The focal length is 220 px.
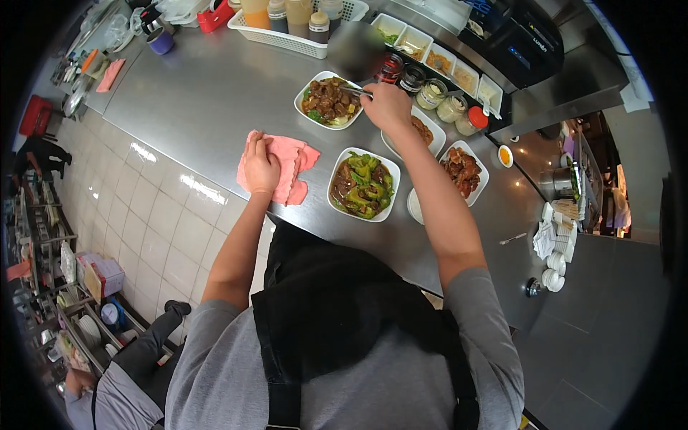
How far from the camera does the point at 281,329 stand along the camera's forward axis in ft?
0.609

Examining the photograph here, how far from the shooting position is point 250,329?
19.3 centimetres

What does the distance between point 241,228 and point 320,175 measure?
0.227 m

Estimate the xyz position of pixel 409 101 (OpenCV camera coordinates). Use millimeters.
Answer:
(124, -227, 336)

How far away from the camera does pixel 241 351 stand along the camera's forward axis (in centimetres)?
17.0

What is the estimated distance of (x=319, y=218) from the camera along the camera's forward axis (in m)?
0.514

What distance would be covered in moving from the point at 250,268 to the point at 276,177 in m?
0.210

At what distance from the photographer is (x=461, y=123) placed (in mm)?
513

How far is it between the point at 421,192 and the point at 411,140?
0.086m

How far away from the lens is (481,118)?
0.448 m

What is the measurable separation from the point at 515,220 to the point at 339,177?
66.4 centimetres

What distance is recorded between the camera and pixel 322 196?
51.1 cm

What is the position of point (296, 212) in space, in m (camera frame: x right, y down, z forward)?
(-0.101, -0.035, 0.508)

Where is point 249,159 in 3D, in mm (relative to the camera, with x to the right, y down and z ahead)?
(-199, -149, 440)

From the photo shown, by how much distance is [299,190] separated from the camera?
0.502m

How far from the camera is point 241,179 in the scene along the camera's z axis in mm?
471
